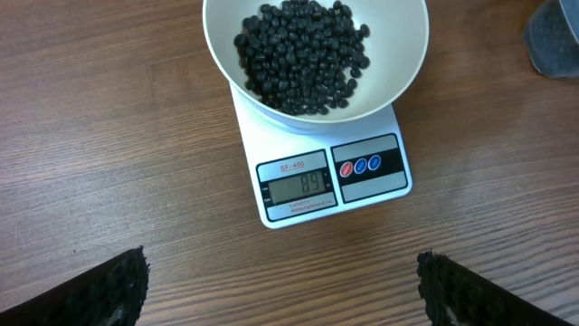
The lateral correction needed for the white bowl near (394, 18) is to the right.
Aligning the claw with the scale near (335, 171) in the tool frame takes 42 mm to the right and 58 mm down.
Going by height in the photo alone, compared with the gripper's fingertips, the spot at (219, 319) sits lower.
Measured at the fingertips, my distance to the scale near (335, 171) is 192 mm.
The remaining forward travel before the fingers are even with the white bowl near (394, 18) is 212 mm.
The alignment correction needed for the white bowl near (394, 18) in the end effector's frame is 90 mm to the right and 74 mm up.
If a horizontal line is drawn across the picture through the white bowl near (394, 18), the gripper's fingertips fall below it.
